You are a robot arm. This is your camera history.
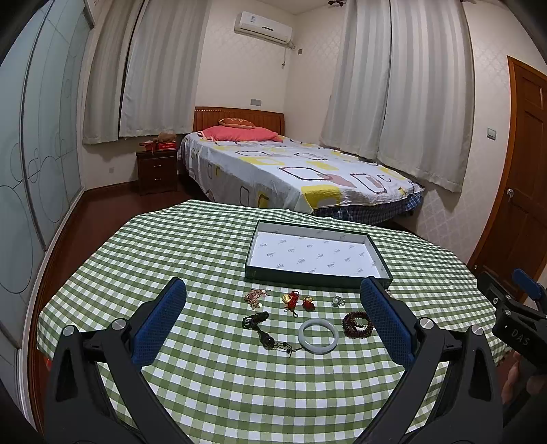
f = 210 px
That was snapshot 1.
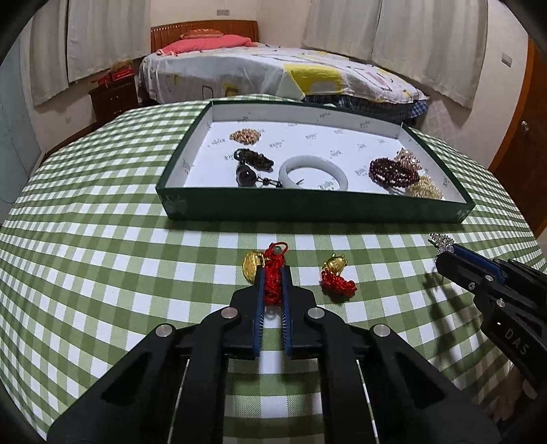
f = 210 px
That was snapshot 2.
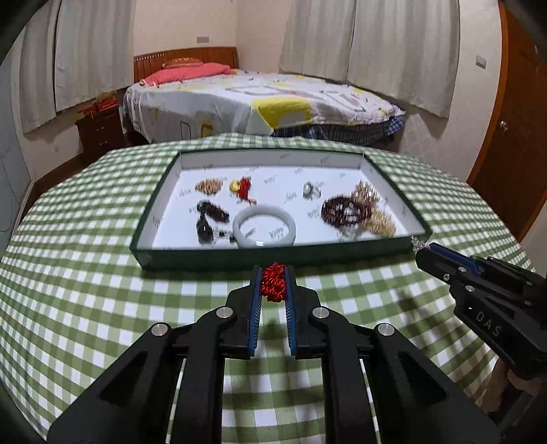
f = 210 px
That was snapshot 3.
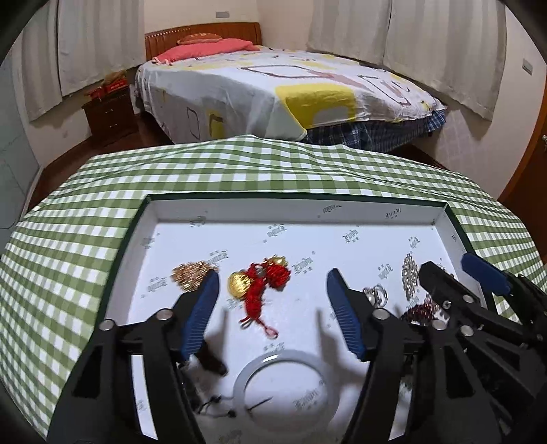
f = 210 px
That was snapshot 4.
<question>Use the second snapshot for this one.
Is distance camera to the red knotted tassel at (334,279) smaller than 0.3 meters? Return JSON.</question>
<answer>{"result": true}</answer>
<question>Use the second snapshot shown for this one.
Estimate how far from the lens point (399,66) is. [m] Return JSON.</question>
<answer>{"result_m": 1.07}</answer>
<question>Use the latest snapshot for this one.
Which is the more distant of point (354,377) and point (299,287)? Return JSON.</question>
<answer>{"result": "point (299,287)"}</answer>
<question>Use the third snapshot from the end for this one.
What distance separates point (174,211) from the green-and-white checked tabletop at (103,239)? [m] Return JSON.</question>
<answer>{"result_m": 0.08}</answer>
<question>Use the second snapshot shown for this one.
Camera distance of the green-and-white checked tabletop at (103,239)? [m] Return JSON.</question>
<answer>{"result_m": 0.14}</answer>
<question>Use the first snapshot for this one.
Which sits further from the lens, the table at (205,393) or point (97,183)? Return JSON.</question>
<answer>{"result": "point (97,183)"}</answer>
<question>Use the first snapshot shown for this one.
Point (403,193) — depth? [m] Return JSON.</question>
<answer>{"result_m": 1.34}</answer>
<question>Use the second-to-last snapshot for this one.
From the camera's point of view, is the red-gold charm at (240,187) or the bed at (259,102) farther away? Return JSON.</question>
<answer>{"result": "bed"}</answer>
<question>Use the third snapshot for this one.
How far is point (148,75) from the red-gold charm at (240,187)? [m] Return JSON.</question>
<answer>{"result_m": 2.36}</answer>
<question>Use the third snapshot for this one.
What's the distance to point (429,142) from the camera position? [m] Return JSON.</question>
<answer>{"result_m": 1.24}</answer>
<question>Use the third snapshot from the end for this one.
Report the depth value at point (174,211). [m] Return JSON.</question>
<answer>{"result_m": 0.15}</answer>
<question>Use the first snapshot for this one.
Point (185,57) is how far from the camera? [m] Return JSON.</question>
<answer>{"result_m": 1.73}</answer>
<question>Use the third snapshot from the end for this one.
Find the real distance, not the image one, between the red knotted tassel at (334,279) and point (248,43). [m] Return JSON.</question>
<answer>{"result_m": 2.35}</answer>
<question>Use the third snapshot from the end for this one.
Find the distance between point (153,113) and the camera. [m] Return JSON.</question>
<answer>{"result_m": 0.32}</answer>
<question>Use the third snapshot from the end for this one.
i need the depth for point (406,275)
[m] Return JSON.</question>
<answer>{"result_m": 0.14}</answer>
